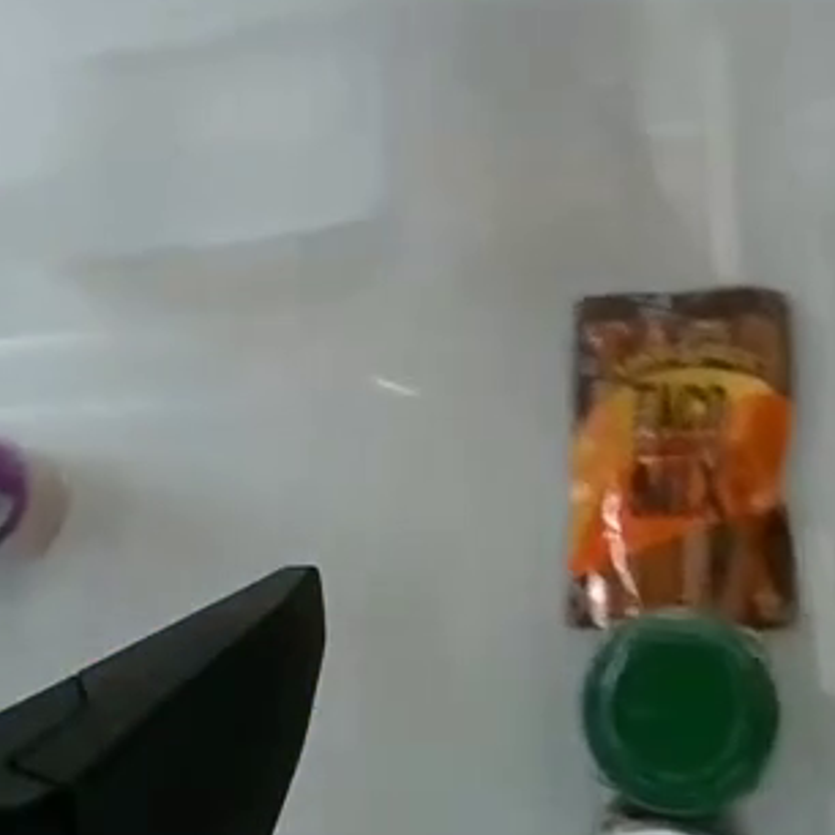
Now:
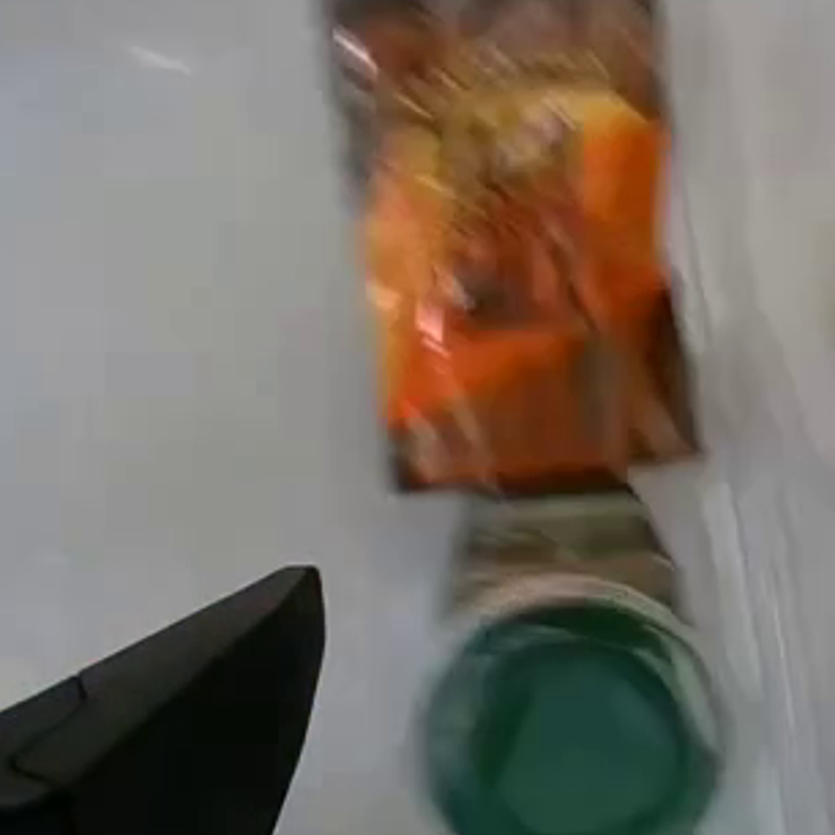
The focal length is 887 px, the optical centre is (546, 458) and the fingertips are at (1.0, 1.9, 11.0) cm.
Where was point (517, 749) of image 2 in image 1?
[636, 716]
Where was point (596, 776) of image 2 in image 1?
[691, 737]
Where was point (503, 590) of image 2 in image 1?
[630, 628]
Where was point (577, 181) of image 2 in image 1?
[726, 427]
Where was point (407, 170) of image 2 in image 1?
[614, 412]
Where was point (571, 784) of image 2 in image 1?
[675, 740]
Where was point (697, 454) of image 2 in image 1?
[795, 624]
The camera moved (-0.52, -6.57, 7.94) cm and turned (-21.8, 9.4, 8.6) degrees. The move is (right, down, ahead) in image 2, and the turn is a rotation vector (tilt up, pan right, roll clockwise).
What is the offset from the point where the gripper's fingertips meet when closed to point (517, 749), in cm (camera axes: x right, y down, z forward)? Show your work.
Same point in image 1: (636, 716)
Lens distortion: small
Corrected for the turn = (636, 716) rotated by (21.8, -9.4, -8.6) degrees = (499, 367)
Parallax in y = 367 - 749 = -382 px
Pixels from centre = 367 - 458 = -91 px
Depth = (focal length * move down - pixels from centre * move ahead) / parallax = (887 * (-6.57) - (-91) * 7.94) / (-382) = (-5827.59 - (-722.54)) / (-382) = -5105.05 / (-382) = 13.4 cm
Right of the camera = (x - centre x) * depth / focal length = (517 - 546) * 13.4 / 887 = -0.4 cm
Down from the camera = (y - centre y) * depth / focal length = (749 - 458) * 13.4 / 887 = 4.4 cm
Offset = (right, down, depth) - fingertips = (-0.4, 4.4, 13.4) - (1.0, 1.9, 11.0) = (-1.4, 2.5, 2.4) cm
Would closing now pinch that exact spot? no
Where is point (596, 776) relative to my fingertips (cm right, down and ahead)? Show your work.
Same point in image 1: (691, 737)
Lens distortion: small
Corrected for the turn = (691, 737) rotated by (21.8, -9.4, -8.6) degrees = (553, 377)
Parallax in y = 377 - 776 = -399 px
Pixels from centre = 377 - 458 = -81 px
Depth = (focal length * move down - pixels from centre * move ahead) / parallax = (887 * (-6.57) - (-81) * 7.94) / (-399) = (-5827.59 - (-643.14)) / (-399) = -5184.45 / (-399) = 13.0 cm
Right of the camera = (x - centre x) * depth / focal length = (596 - 546) * 13.0 / 887 = 0.7 cm
Down from the camera = (y - centre y) * depth / focal length = (776 - 458) * 13.0 / 887 = 4.7 cm
Offset = (right, down, depth) - fingertips = (0.7, 4.7, 13.0) - (1.0, 1.9, 11.0) = (-0.3, 2.8, 2.0) cm
Would closing now pinch that exact spot? no
